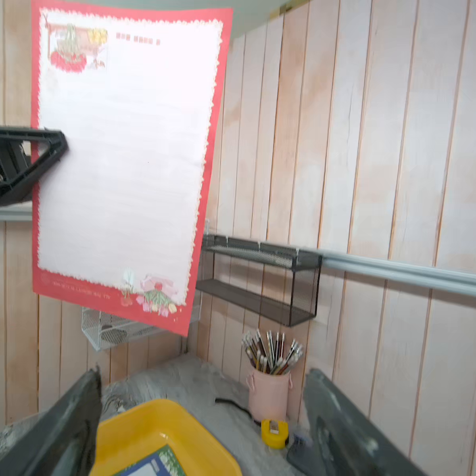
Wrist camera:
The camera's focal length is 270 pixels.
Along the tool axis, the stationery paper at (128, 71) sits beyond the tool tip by 0.19m.
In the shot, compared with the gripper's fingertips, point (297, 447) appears lower.
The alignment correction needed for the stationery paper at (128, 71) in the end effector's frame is 0.07m to the left and 0.10m up.
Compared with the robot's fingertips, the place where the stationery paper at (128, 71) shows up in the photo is higher.
